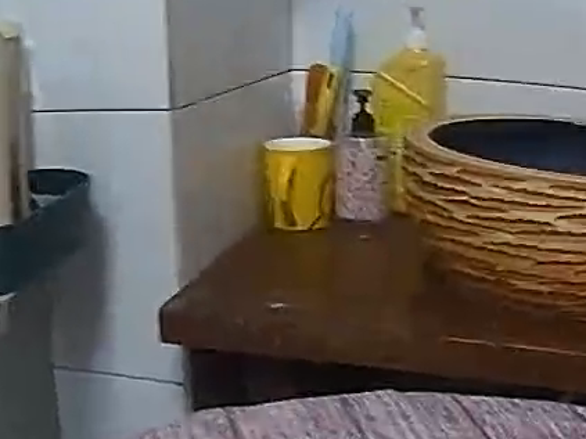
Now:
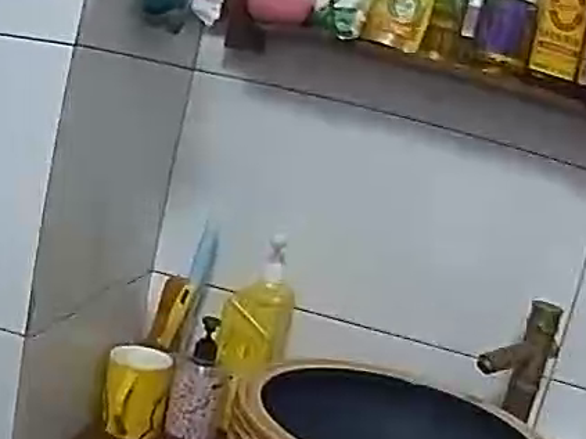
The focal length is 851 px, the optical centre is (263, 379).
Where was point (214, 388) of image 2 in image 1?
[379, 160]
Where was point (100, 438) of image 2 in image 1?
[270, 234]
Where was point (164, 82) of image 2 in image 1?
out of view
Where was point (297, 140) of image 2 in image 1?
out of view
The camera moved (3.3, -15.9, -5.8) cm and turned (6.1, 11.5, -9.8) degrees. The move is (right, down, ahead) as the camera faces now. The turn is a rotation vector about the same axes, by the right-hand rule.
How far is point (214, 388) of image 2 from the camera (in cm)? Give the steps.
In image 1: (379, 160)
Lens distortion: too large to triangulate
Depth ≈ 109.9 cm
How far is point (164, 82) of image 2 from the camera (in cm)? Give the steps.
In image 1: out of view, so can't triangulate
Depth ≈ 103.6 cm
